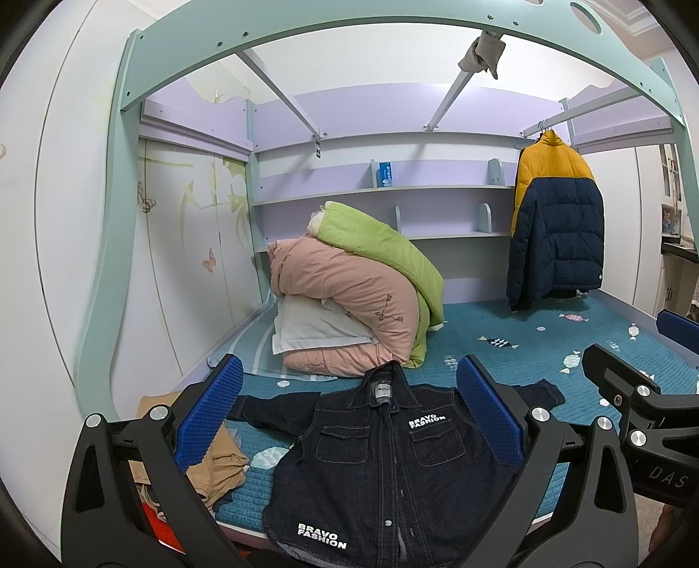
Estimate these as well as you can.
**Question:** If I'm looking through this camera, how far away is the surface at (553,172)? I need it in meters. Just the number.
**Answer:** 0.857

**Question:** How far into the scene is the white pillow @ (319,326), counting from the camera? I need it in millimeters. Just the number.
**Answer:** 885

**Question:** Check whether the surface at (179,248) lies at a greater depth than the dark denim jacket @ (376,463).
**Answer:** yes

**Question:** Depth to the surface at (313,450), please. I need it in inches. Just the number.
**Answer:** 21.6

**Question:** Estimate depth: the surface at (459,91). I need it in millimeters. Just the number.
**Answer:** 679

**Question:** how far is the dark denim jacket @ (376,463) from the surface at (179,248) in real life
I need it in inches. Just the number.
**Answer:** 34.9

